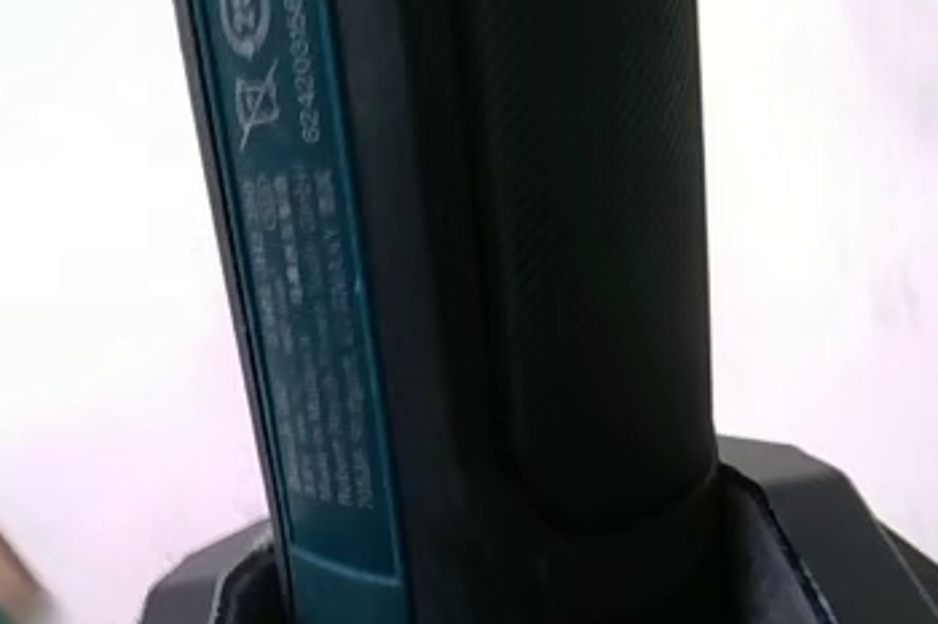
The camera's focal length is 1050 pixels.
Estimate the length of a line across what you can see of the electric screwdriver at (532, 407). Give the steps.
True size: about 3.3 cm
Edge pixels: (256, 423), (708, 397)
Size in the image = sqrt((708 - 256)^2 + (423 - 397)^2) = 453 px
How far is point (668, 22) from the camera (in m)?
0.066
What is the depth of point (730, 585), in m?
0.081
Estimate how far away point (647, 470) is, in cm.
7.2
